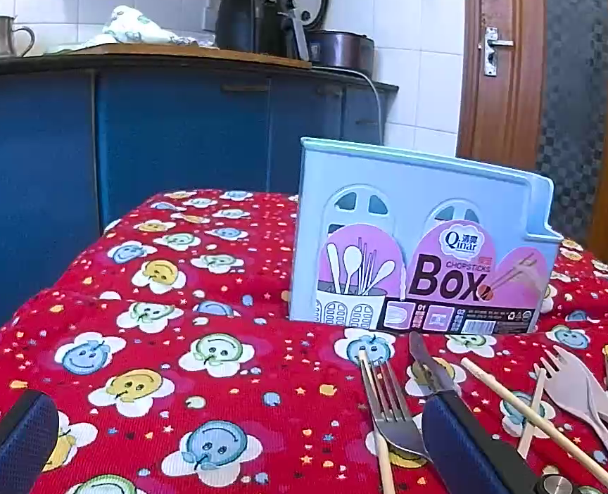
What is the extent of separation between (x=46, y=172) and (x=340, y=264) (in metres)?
0.514

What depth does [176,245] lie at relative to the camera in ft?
1.208

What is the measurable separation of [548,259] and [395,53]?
4.889 ft

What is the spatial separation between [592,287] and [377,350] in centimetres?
27.0

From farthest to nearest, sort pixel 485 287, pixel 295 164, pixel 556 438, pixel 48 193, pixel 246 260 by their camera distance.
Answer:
pixel 295 164 > pixel 48 193 > pixel 246 260 > pixel 485 287 > pixel 556 438

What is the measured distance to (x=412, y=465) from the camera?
0.165m

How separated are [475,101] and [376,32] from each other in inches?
18.68

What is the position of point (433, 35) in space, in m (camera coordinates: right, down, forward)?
(0.503, -0.787, 1.444)

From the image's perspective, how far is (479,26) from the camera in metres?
1.320

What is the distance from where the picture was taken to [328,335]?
0.842ft

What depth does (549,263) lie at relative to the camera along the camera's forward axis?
0.891ft

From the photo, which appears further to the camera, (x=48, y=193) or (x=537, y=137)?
(x=537, y=137)

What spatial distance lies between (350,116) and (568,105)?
0.782m

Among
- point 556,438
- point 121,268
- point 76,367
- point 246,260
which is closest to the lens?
point 556,438

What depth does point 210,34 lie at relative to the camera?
139.6cm

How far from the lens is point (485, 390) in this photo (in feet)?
0.707

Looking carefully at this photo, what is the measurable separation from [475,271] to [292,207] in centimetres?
29.9

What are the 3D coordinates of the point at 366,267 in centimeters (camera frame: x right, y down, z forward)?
(3.8, 1.2, 25.8)

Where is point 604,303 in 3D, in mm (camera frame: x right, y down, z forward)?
(293, 49, 343)

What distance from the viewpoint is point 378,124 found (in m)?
1.551

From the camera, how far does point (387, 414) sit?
19.0 centimetres

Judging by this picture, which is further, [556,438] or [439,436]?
[556,438]

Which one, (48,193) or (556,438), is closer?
(556,438)
